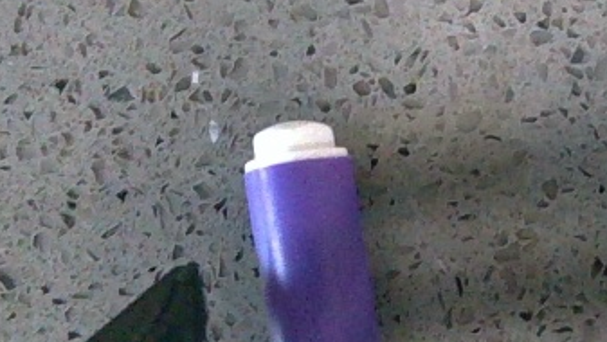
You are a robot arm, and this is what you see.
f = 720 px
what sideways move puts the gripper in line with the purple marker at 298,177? That's 2.2 centimetres to the left.
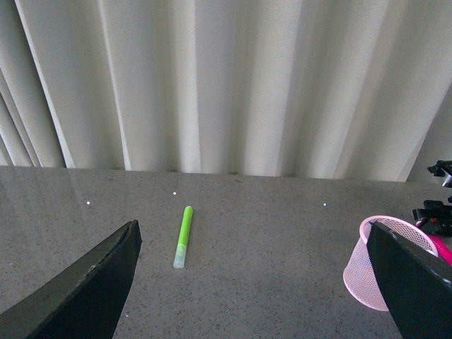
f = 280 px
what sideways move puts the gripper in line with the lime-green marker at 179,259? That's 8.0 centimetres to the left.
